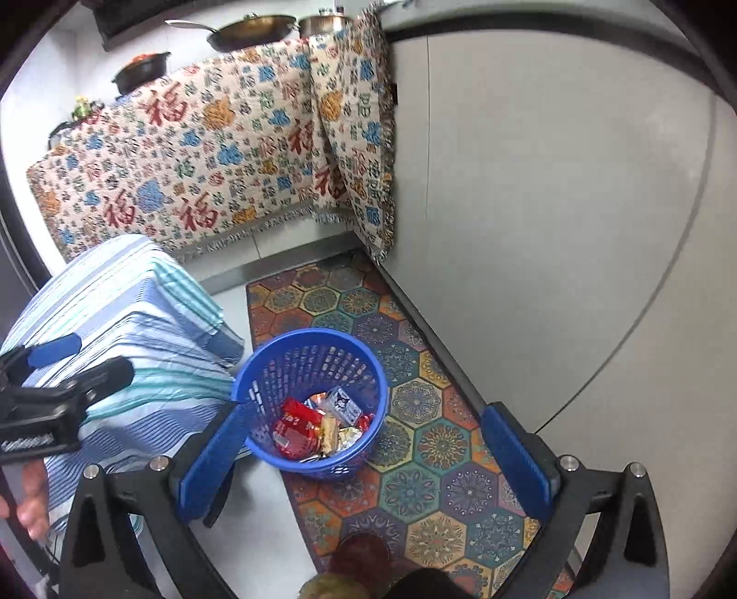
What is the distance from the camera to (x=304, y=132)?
2.283 ft

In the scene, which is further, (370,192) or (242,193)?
(242,193)

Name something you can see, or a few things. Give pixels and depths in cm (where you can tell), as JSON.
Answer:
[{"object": "trash", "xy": [316, 419], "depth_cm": 53.8}, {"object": "blue basket", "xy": [258, 368], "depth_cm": 47.8}, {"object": "grey cabinet wall", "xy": [552, 184], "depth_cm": 24.1}, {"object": "frying pan", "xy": [251, 27]}, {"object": "dark pot", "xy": [140, 71]}]

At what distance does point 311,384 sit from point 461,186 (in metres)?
0.49

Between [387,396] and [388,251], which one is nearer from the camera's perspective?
[387,396]

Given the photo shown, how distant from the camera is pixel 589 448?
0.28m

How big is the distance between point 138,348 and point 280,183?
67.8 cm

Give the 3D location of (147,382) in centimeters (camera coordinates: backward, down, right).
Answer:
(-27.4, 8.1, -27.2)

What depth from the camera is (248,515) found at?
0.48 m

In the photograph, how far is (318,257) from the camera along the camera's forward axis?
106.8 centimetres

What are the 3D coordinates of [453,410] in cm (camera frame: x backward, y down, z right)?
(-63.1, 22.0, 21.6)

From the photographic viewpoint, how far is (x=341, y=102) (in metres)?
0.53

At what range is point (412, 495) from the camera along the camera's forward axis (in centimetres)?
49.9

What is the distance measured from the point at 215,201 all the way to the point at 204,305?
1.393 ft

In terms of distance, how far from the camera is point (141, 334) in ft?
0.89

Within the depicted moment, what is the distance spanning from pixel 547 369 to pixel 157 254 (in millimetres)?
646

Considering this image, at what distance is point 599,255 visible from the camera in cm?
21.9

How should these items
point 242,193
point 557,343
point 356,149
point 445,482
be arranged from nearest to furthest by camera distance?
point 557,343 < point 445,482 < point 356,149 < point 242,193
